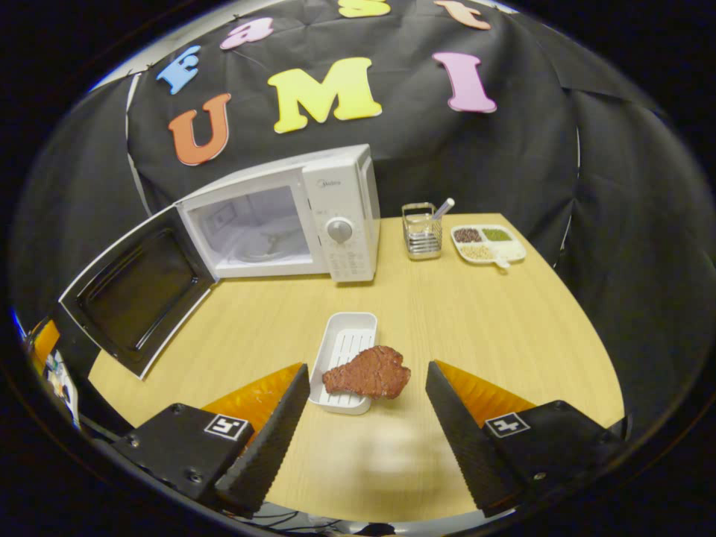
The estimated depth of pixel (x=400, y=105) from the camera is 0.57 m.
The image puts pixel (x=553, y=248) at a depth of 0.78 m.
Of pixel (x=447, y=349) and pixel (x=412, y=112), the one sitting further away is pixel (x=412, y=112).
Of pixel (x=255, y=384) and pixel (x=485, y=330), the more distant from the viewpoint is pixel (x=485, y=330).
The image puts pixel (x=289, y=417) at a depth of 0.09 m.
